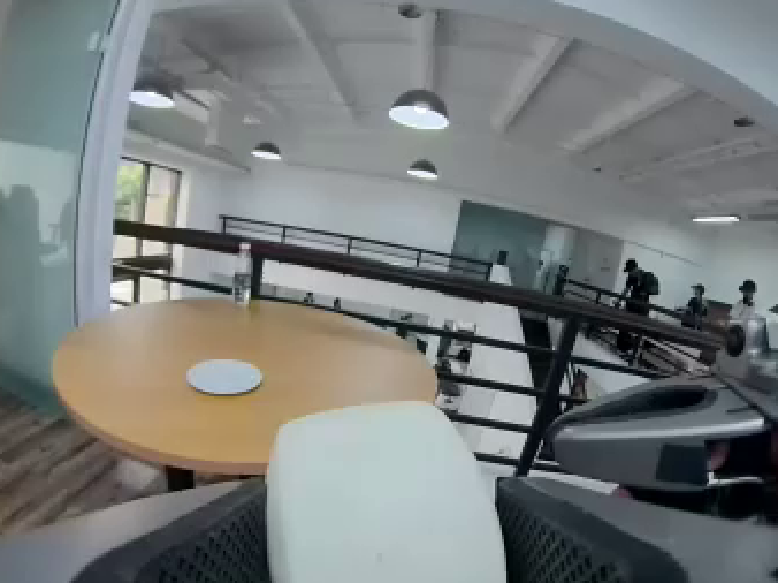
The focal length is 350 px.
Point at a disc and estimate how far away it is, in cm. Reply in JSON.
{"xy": [224, 379], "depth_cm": 67.5}
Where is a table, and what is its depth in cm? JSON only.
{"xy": [311, 383], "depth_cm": 74.7}
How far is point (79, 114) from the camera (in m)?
1.069
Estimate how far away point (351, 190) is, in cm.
694.8
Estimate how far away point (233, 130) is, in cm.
458.0
